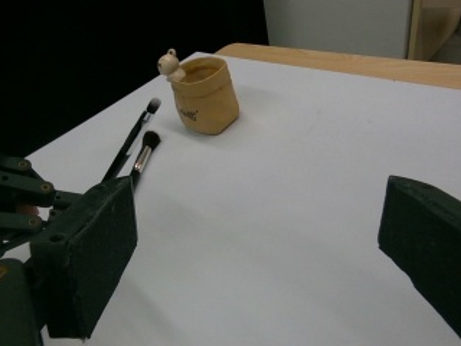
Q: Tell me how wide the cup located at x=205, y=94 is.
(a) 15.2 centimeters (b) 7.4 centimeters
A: (b)
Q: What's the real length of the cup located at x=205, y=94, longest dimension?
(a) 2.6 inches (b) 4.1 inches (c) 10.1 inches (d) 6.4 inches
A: (b)
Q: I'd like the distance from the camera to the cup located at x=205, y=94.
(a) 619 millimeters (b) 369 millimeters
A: (b)
